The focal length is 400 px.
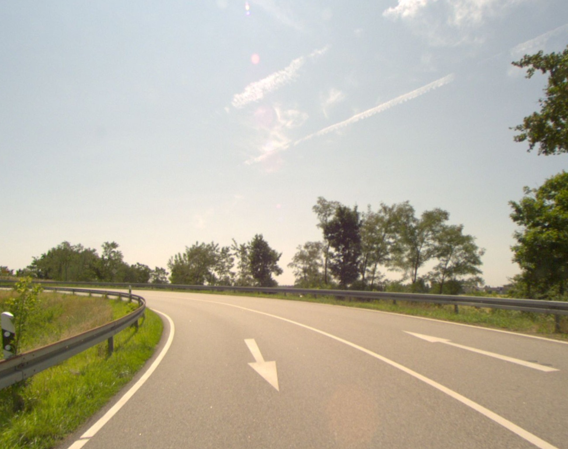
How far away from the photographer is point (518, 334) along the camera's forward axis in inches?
374

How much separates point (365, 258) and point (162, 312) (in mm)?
14791

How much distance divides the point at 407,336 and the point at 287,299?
1647 centimetres

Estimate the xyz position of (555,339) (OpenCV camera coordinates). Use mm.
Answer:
(6314, 2667, 8850)

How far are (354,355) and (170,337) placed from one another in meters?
6.46

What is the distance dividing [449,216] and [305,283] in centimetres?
1418

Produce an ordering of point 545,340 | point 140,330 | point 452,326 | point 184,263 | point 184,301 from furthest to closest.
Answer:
point 184,263
point 184,301
point 140,330
point 452,326
point 545,340

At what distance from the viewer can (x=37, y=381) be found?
4.93 m

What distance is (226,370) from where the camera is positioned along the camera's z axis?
719cm

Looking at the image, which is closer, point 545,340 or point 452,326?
point 545,340

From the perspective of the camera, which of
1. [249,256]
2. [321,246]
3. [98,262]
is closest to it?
[321,246]

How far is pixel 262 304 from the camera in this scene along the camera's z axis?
76.5 feet

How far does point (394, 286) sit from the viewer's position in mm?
22668

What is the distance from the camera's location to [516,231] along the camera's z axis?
22.6 metres

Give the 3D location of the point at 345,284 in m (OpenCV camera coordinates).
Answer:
(4.23, 4.18, 27.08)

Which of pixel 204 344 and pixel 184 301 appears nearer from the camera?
pixel 204 344

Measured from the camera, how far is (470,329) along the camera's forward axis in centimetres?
1097

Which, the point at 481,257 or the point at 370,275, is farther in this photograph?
the point at 370,275

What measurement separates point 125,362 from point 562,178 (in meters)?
27.8

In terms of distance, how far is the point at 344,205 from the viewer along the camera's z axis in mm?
32401

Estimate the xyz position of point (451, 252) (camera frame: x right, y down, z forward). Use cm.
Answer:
(833, 143, 1963)

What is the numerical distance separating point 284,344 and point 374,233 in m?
19.3

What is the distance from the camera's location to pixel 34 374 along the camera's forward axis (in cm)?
501
